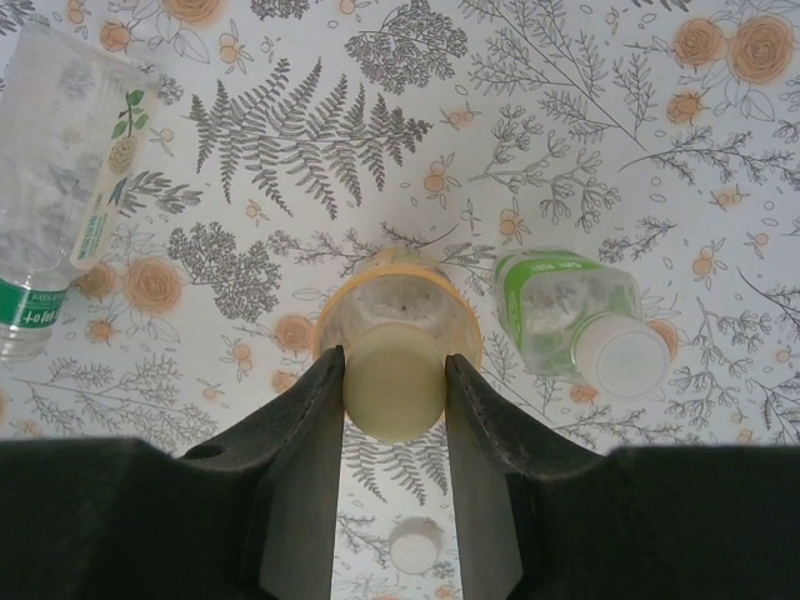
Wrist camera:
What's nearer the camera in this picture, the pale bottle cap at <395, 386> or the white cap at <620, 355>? The pale bottle cap
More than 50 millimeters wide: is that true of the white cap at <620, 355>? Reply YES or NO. NO
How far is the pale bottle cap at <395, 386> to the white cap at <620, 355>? 98 millimeters
